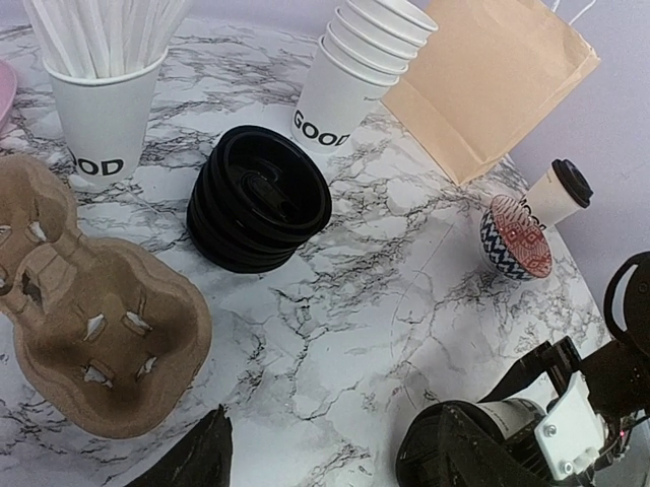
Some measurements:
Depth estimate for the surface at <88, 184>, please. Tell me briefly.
Depth: 23.0cm.
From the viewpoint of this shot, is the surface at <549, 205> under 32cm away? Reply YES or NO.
NO
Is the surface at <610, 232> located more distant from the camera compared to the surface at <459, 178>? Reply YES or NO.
YES
